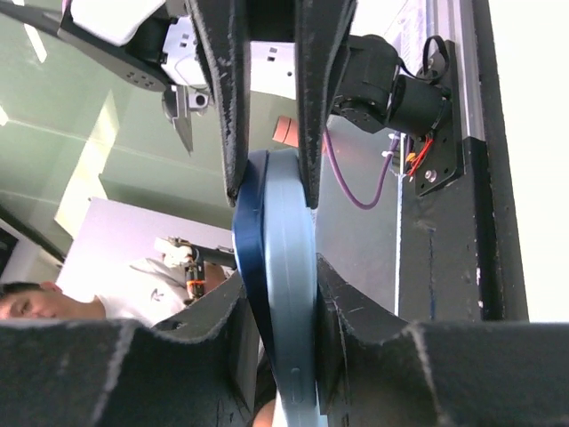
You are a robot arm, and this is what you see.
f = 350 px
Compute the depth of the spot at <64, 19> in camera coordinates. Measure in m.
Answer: 0.340 metres.
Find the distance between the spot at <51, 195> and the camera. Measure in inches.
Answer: 94.8 inches.
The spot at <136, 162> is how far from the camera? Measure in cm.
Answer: 194.9 centimetres.
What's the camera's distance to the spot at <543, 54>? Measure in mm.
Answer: 300 millimetres.
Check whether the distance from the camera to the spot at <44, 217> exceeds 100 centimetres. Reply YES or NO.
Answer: YES.
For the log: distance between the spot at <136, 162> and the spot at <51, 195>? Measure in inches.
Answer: 37.1 inches.
